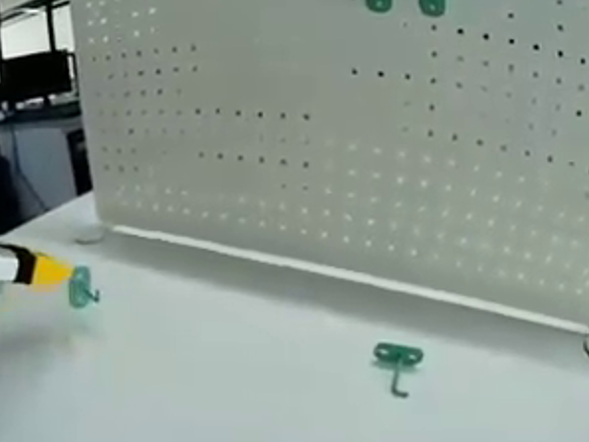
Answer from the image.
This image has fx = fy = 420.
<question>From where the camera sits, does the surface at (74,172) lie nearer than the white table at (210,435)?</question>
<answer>nope</answer>
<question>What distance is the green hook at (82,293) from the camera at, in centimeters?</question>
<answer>36.2</answer>
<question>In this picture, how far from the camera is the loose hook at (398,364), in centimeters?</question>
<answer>34.3</answer>
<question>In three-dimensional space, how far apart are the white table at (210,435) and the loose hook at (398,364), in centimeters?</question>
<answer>17.1</answer>
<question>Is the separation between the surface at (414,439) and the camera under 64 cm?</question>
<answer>yep</answer>
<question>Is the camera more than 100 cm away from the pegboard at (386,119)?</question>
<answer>nope</answer>
